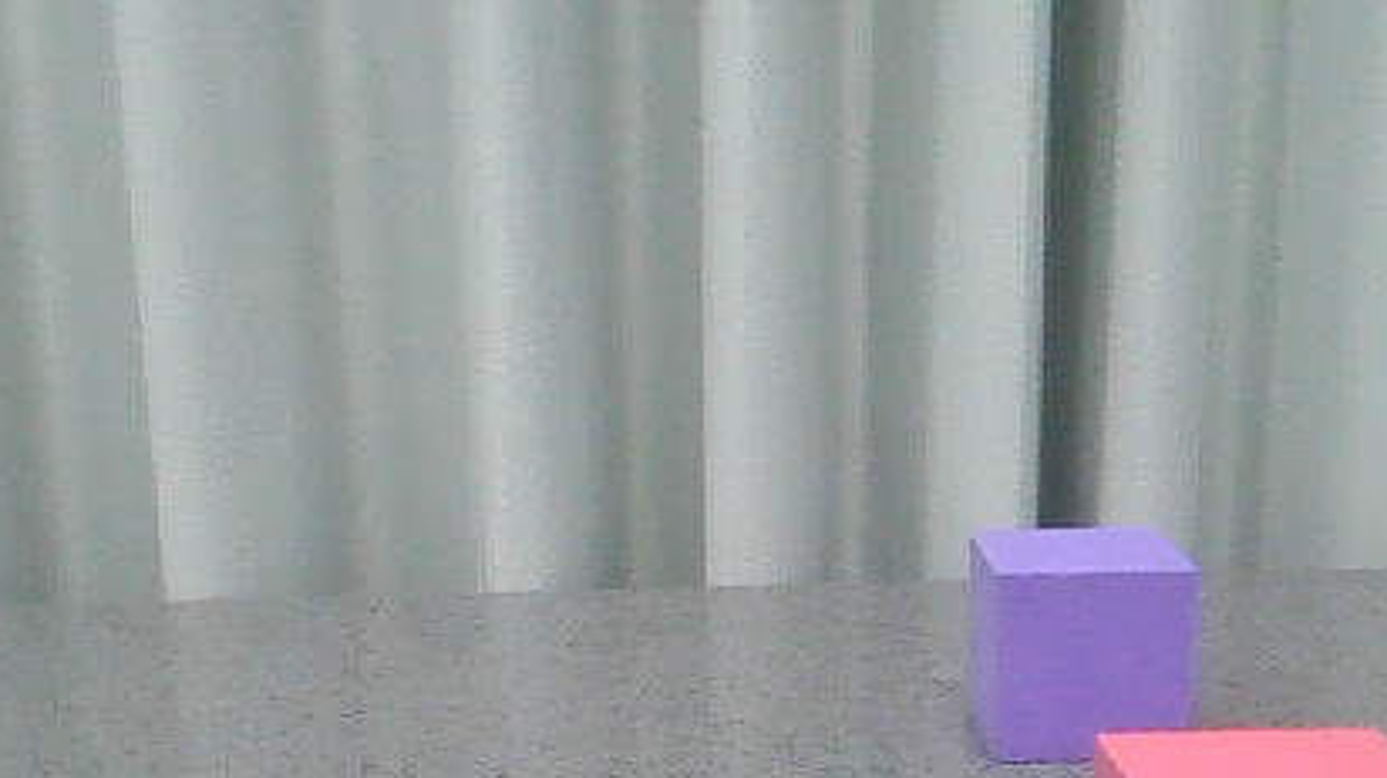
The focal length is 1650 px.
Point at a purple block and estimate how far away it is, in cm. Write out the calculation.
Location: (1082, 611)
Edges: (1084, 530), (1084, 759)
Size in the image = 759 - 530 = 229 px
Actual size ≈ 7.4 cm
Distance from the camera = focal length × actual size / size in the image = 1650 × 7.4 / 229 = 53.3 cm
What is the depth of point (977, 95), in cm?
67.8
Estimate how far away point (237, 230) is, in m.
0.682
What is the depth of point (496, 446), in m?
0.698
